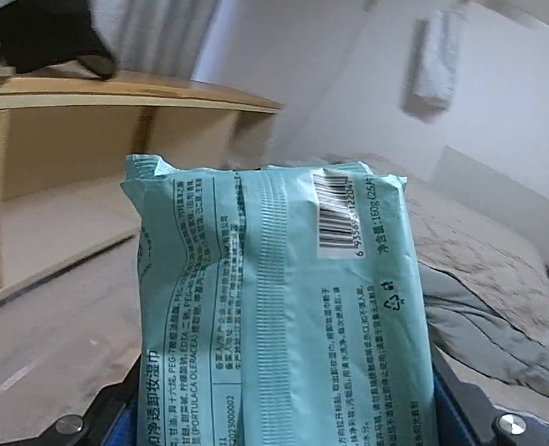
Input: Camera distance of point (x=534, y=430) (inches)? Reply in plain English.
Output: In this image, the depth of point (x=534, y=430) is roughly 2.4 inches.
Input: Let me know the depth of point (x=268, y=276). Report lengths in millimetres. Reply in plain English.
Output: Relative to the camera, point (x=268, y=276) sits at a depth of 100 millimetres.
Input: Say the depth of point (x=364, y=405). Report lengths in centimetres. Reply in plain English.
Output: The depth of point (x=364, y=405) is 8.4 centimetres.
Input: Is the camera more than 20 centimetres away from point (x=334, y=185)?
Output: no
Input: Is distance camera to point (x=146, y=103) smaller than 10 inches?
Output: no
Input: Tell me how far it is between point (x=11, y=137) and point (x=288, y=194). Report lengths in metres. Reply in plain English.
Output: Straight-line distance, point (x=11, y=137) to point (x=288, y=194): 0.726 metres.
